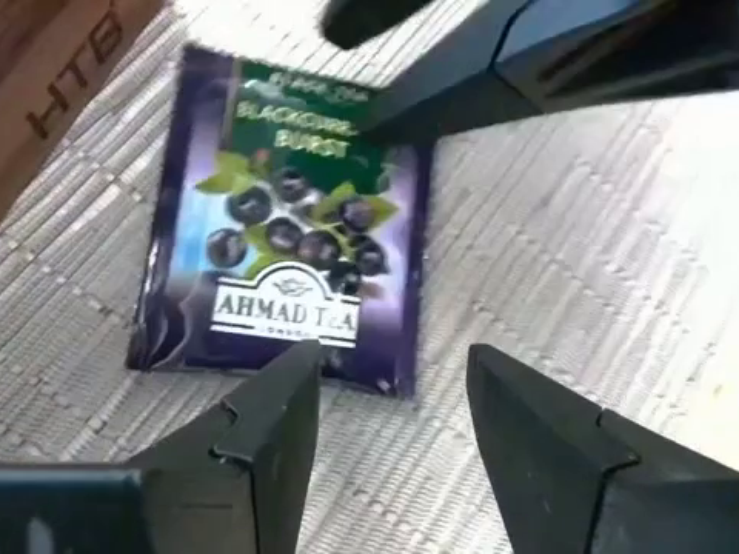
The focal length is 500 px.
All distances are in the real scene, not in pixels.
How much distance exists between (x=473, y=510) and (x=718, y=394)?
3.48 inches

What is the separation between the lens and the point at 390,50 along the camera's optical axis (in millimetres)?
145

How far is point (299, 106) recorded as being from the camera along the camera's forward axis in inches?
4.97

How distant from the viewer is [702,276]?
6.27 inches

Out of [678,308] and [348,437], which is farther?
[678,308]

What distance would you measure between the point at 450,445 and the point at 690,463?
7.4 cm

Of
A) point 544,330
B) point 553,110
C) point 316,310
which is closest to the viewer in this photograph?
point 553,110

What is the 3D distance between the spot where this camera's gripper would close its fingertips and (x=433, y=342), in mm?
26

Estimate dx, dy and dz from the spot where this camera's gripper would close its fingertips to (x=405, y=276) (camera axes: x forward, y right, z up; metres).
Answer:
(0.018, 0.001, 0.020)

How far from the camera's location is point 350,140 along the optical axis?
0.13 meters

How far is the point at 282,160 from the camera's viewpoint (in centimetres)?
12.3

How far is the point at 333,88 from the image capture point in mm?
129

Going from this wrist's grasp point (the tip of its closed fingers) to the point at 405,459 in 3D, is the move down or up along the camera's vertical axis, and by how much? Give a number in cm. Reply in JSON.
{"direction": "down", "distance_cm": 2.6}

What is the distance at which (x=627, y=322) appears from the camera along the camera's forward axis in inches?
5.91

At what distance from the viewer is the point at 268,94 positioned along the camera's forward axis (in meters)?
0.12

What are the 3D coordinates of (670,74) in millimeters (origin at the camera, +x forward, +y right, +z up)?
(90, 54, 36)

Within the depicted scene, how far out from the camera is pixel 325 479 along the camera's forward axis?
11.9 cm

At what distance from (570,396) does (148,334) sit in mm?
88

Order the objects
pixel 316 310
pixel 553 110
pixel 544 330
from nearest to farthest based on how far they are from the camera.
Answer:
pixel 553 110 → pixel 316 310 → pixel 544 330

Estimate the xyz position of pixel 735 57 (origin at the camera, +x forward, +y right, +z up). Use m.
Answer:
(0.087, 0.063, 0.038)

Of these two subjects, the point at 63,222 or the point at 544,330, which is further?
the point at 544,330

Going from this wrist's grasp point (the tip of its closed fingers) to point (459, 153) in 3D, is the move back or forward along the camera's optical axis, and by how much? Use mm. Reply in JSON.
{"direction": "forward", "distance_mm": 35}

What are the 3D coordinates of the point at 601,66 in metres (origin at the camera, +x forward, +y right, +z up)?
(0.091, 0.042, 0.038)

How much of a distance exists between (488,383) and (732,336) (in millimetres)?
113

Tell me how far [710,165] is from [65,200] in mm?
193

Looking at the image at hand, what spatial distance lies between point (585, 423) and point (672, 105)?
0.14 metres

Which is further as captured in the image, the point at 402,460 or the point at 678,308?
the point at 678,308
